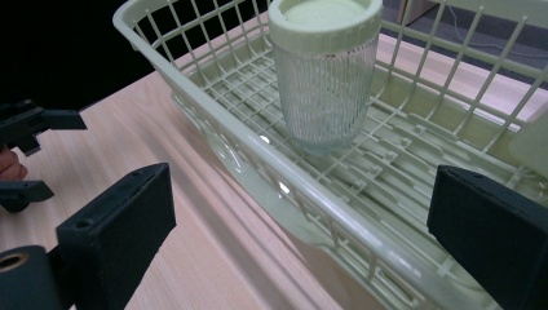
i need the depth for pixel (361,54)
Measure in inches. about 7 in
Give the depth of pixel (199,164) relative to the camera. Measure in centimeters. about 34 cm
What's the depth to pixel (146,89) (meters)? about 0.46 m
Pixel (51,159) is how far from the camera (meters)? about 0.39 m
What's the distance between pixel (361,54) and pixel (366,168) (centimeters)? about 12 cm
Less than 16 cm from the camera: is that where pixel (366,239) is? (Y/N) Y
